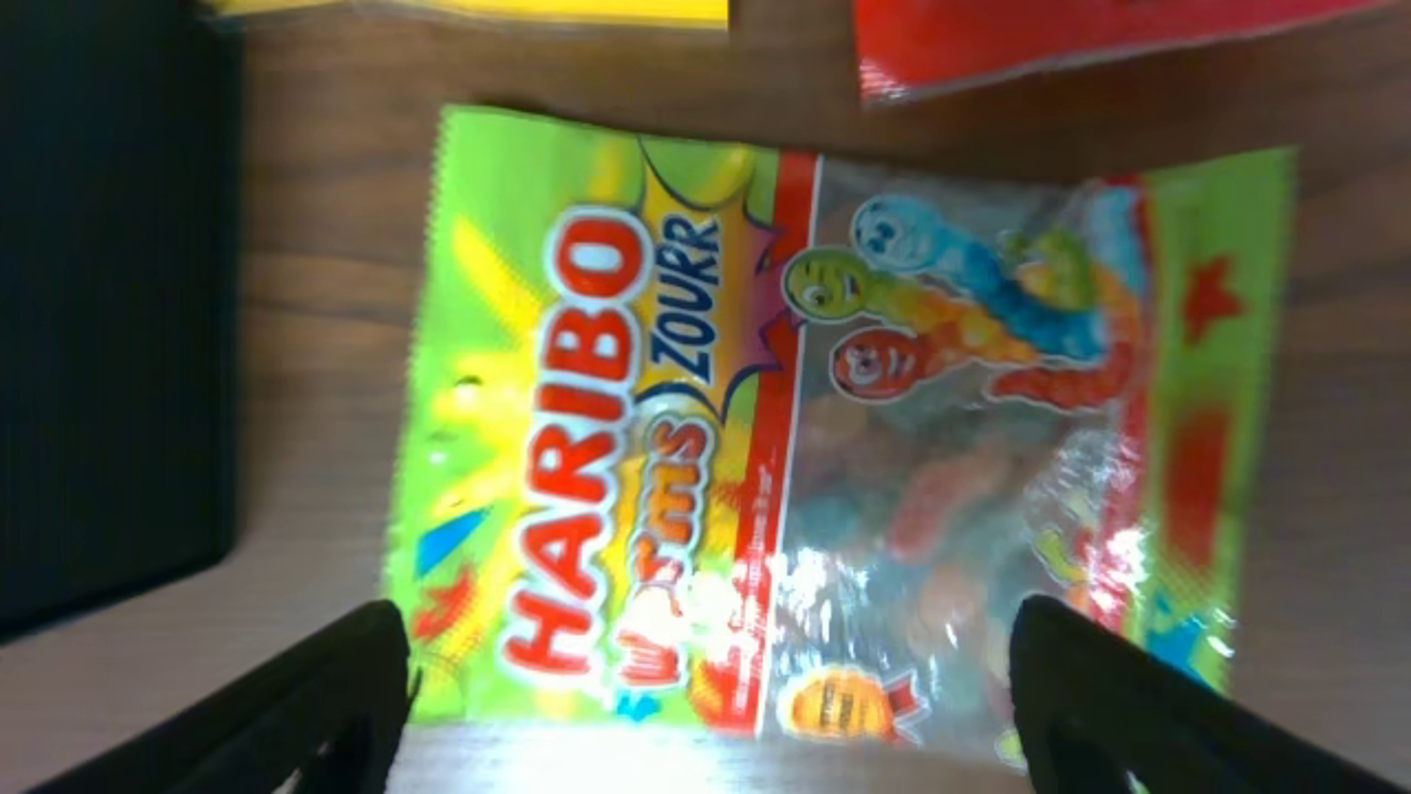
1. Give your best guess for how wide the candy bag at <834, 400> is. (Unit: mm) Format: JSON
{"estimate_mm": 130}
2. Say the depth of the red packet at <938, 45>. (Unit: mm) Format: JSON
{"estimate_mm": 160}
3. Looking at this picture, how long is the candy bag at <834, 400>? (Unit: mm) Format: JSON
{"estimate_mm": 190}
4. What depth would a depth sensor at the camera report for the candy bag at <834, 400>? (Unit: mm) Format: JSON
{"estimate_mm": 156}
